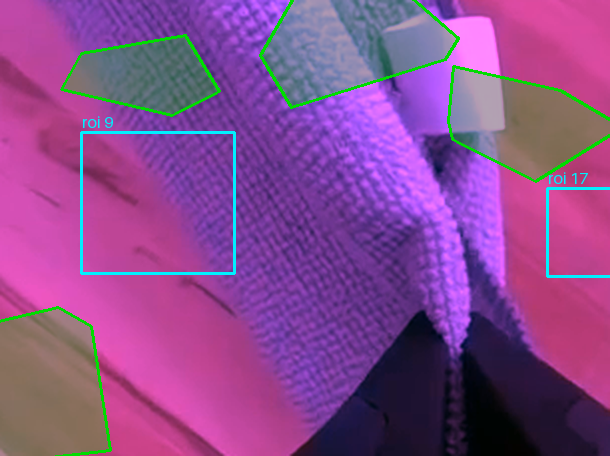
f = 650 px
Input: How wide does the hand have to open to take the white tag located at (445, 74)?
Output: 2 cm
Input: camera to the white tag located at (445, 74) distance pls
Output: 13 cm
